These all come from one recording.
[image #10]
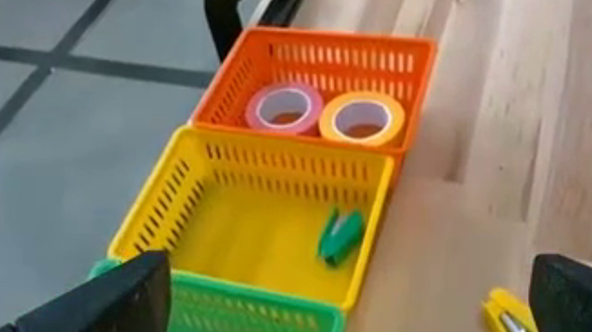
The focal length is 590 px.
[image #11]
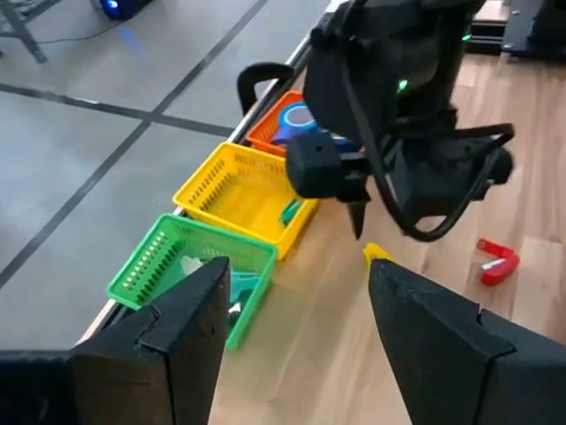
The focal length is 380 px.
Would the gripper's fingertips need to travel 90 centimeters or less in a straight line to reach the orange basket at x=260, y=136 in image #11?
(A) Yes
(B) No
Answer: (A) Yes
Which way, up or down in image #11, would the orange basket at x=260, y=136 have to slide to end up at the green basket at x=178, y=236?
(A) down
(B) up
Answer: (A) down
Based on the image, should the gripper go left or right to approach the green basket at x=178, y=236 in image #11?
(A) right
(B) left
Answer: (B) left
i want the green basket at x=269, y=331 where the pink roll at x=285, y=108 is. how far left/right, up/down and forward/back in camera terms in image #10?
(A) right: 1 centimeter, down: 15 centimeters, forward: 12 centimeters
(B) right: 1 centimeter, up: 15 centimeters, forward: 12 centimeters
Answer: (B) right: 1 centimeter, up: 15 centimeters, forward: 12 centimeters
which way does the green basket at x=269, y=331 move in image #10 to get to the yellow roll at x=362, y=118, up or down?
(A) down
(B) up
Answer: (B) up
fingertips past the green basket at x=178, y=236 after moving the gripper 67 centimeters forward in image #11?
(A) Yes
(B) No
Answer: (A) Yes
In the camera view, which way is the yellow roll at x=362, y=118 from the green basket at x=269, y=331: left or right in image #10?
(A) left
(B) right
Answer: (B) right
